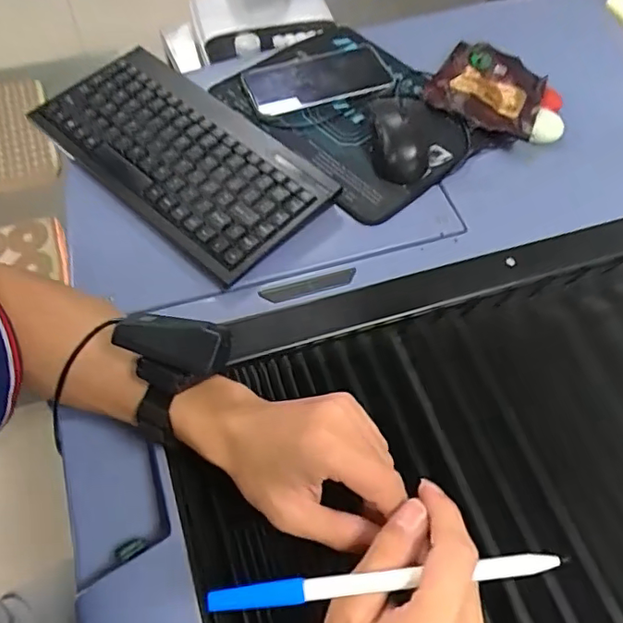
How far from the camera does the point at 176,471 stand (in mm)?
395

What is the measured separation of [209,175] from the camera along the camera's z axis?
1.705 feet

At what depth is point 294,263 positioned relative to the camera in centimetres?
49.9

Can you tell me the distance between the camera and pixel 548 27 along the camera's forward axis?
29.97 inches

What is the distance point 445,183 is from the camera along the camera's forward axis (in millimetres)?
558

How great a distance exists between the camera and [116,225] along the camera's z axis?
0.536 metres

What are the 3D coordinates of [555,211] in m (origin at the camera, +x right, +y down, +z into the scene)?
(0.253, -0.104, 0.589)

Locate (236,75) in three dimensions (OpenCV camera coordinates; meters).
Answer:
(-0.082, -0.258, 0.621)

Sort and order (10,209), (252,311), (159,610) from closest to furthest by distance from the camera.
(159,610) < (252,311) < (10,209)

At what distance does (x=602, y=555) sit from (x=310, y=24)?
37.66 inches

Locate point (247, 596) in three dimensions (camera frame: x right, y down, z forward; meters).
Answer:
(-0.031, 0.138, 0.275)

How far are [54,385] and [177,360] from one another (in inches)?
4.27

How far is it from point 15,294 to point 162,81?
297 mm

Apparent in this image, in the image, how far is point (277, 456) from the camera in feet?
1.062

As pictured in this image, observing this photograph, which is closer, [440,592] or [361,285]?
[440,592]

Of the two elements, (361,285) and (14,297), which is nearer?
(14,297)

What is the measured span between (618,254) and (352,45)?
0.375 m

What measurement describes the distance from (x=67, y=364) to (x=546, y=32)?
0.740 m

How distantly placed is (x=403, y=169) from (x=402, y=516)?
361 mm

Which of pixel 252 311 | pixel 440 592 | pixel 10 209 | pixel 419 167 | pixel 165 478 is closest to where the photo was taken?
pixel 440 592

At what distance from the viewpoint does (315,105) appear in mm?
601

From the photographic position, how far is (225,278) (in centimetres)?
47.7

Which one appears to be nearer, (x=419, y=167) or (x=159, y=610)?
(x=159, y=610)
